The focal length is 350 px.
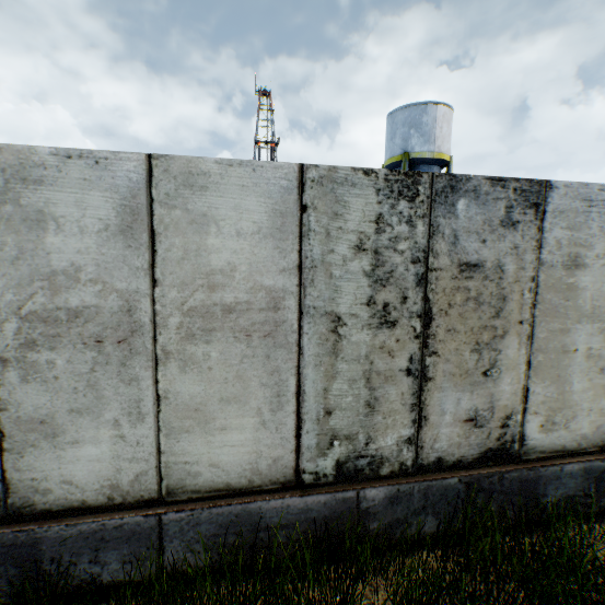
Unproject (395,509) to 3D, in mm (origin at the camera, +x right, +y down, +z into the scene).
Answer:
(925, 2072, 3559)

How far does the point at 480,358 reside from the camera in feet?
11.9

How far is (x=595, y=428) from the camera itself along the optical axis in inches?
162

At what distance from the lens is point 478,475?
3.76 meters

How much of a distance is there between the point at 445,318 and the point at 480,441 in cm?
140

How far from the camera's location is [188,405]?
2968mm

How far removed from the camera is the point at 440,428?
11.9 ft

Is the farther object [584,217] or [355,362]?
[584,217]

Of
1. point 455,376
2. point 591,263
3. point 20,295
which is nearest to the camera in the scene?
point 20,295

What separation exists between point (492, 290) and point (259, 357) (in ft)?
7.85

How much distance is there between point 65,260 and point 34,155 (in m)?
0.78

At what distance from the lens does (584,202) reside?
372cm

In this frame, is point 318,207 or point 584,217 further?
point 584,217

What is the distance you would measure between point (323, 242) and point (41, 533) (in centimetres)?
337

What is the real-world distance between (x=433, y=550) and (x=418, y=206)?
10.9 ft

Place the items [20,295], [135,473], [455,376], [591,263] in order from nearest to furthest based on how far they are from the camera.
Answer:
[20,295] < [135,473] < [455,376] < [591,263]

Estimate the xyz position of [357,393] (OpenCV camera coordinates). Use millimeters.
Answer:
(512, 860, 3347)

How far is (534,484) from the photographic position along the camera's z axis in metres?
3.95

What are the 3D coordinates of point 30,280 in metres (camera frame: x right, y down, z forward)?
(-2.08, -0.17, 2.56)

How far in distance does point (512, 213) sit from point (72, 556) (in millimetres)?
5020

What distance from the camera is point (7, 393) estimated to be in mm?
2609

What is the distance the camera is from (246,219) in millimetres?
2908

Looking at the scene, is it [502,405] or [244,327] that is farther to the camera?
[502,405]
